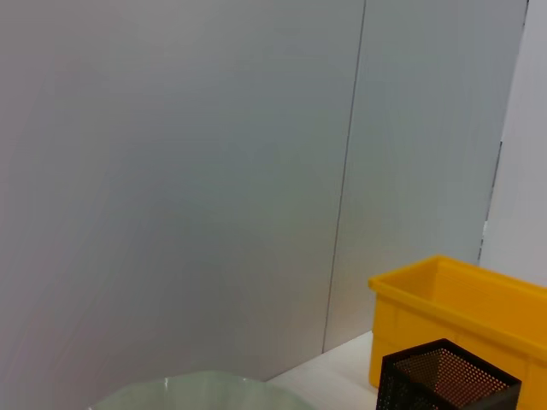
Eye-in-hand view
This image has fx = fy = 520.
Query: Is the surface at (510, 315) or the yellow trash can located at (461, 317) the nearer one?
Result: yellow trash can located at (461, 317)
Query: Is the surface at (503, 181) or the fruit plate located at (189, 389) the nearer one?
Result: fruit plate located at (189, 389)
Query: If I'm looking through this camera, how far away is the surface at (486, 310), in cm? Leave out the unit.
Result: 56.4
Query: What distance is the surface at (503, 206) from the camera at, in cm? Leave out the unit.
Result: 83.8
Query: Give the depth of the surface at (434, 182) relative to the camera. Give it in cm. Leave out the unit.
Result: 70.2
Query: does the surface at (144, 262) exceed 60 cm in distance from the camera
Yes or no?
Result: no
